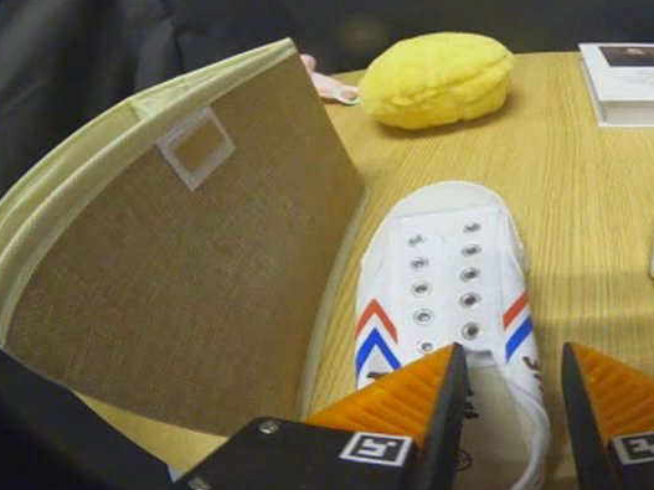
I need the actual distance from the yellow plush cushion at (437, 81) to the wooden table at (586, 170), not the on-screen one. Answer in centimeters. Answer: 16.2 cm
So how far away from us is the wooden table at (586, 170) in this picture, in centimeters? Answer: 25.7 cm
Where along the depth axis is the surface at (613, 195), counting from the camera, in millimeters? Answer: 226 mm
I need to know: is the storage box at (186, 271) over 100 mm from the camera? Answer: yep
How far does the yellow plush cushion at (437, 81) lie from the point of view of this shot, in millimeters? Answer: 327 mm
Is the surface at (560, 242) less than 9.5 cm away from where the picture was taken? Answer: nope
